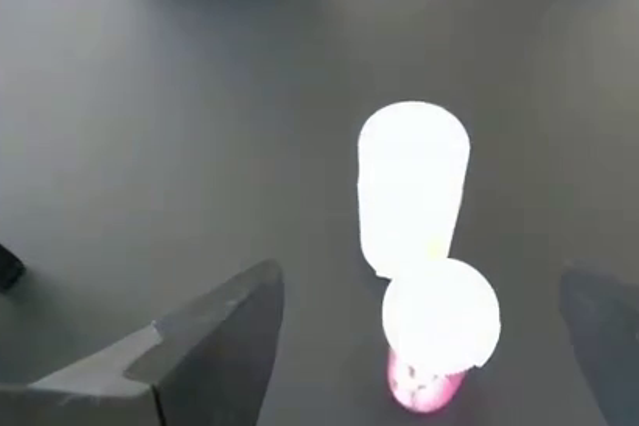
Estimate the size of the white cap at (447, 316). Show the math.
Actual size ≈ 2.6 cm
Edges: (383, 316), (499, 316)
Apparent size = 499 - 383 = 116 px
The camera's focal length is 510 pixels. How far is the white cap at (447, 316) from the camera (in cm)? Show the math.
Distance = focal length × actual size / apparent size = 510 × 2.6 / 116 = 11.4 cm
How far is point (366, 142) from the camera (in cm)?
14.4
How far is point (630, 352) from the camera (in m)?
0.082
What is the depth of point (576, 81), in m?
0.242
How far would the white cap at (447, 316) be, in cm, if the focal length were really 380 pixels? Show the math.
Distance = focal length × actual size / apparent size = 380 × 2.6 / 116 = 8.5 cm
